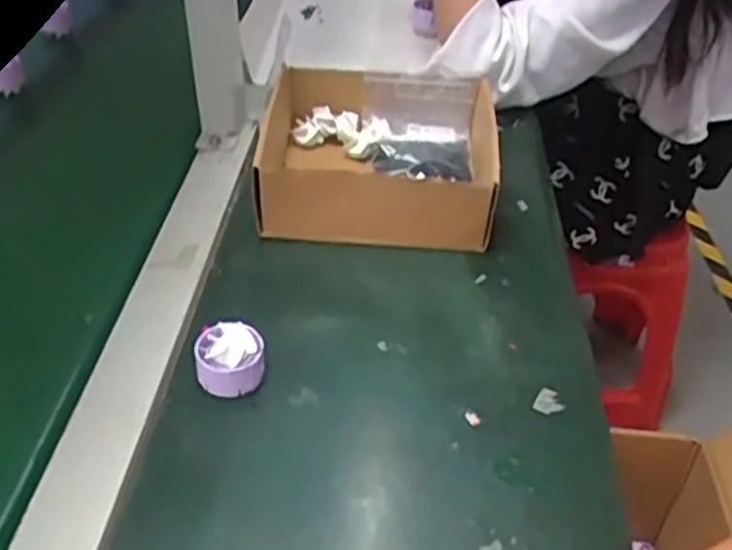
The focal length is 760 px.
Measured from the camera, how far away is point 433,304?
1.958 ft

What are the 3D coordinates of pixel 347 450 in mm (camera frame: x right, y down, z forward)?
(-12, 114, 492)

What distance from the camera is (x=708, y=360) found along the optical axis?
146.8 centimetres

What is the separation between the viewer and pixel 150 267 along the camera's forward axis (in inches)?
24.07

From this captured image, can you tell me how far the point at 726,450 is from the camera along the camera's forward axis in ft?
3.06

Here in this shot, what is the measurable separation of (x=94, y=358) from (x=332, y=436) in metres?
0.18

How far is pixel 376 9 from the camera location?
1.01m

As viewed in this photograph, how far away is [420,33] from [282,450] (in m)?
0.60

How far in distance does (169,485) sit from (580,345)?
1.017 feet

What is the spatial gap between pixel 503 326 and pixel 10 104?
589mm

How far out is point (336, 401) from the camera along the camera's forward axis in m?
0.52

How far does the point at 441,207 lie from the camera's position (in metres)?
0.61

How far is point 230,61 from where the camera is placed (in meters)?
0.72

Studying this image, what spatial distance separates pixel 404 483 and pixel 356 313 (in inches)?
6.15

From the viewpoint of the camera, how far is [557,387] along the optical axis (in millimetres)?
529

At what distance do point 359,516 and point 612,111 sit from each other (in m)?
0.69

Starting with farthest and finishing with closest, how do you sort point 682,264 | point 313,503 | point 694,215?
point 694,215, point 682,264, point 313,503

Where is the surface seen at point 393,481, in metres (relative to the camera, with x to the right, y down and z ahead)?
(0.017, 0.128, 0.472)

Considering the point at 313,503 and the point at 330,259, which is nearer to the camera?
the point at 313,503

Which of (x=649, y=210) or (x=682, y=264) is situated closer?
(x=649, y=210)

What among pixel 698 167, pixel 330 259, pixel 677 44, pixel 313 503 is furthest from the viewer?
pixel 698 167

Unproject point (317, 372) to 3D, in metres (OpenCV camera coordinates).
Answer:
(-0.034, 0.069, 0.538)

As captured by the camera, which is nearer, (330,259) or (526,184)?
(330,259)
